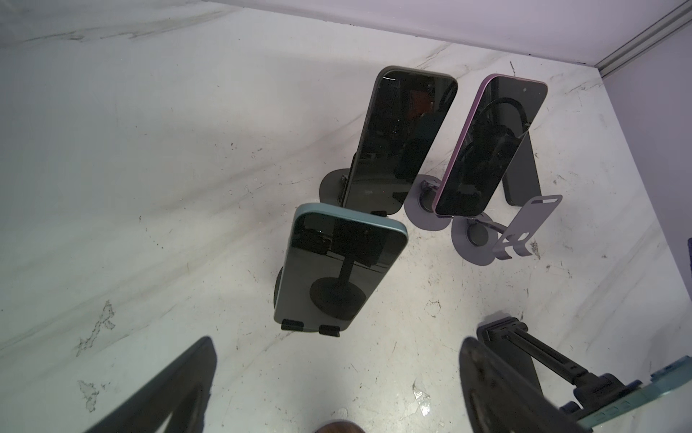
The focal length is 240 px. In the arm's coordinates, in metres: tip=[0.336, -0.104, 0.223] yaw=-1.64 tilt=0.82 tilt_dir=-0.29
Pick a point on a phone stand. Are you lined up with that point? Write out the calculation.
Phone stand: pixel (479, 247)
Spot straight below the gripper: (301, 324)
Gap right in the picture ≈ 0.270 m
Gap up in the picture ≈ 0.091 m
Picture right, in the arm's axes = (cos(yaw), sin(yaw)) = (cos(-1.64), sin(-1.64)) = (-0.069, -0.998)
Picture up, in the arm's axes = (-sin(yaw), cos(yaw)) = (0.998, -0.069)
Move = gap right × picture right + gap up × picture up = 0.270 × (-0.069, -0.998) + 0.091 × (0.998, -0.069) = (0.072, -0.276) m
Goal = tip + move = (0.336, -0.104) + (0.072, -0.276) = (0.408, -0.380) m
Distance to move = √(0.072² + (-0.276)²) = 0.285 m
Lined up (within 0.02 m)? 0.285 ≥ 0.02, so no
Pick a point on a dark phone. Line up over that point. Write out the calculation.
Dark phone: pixel (510, 98)
Spot straight below the gripper: (301, 324)
Gap right in the picture ≈ 0.180 m
Gap up in the picture ≈ 0.190 m
Picture right, in the arm's axes = (cos(yaw), sin(yaw)) = (cos(-1.64), sin(-1.64)) = (-0.069, -0.998)
Picture up, in the arm's axes = (-sin(yaw), cos(yaw)) = (0.998, -0.069)
Move = gap right × picture right + gap up × picture up = 0.180 × (-0.069, -0.998) + 0.190 × (0.998, -0.069) = (0.177, -0.193) m
Goal = tip + move = (0.336, -0.104) + (0.177, -0.193) = (0.513, -0.297) m
Distance to move = √(0.177² + (-0.193)²) = 0.262 m
Already lined up (within 0.02 m)? 0.262 ≥ 0.02, so no
